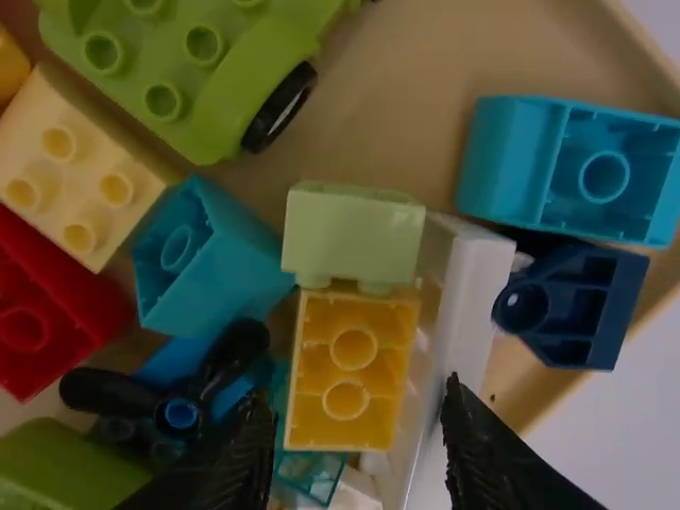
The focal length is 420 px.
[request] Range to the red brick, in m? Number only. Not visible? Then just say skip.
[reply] 0.112
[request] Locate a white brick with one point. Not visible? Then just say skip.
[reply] (x=478, y=308)
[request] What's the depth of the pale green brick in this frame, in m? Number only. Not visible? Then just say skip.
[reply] 0.094
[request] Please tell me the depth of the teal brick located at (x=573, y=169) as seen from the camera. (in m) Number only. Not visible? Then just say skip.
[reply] 0.111
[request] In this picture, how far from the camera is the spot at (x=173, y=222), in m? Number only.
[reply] 0.114
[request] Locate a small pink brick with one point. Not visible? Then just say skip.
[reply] skip
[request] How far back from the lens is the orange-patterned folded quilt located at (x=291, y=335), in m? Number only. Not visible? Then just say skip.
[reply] skip
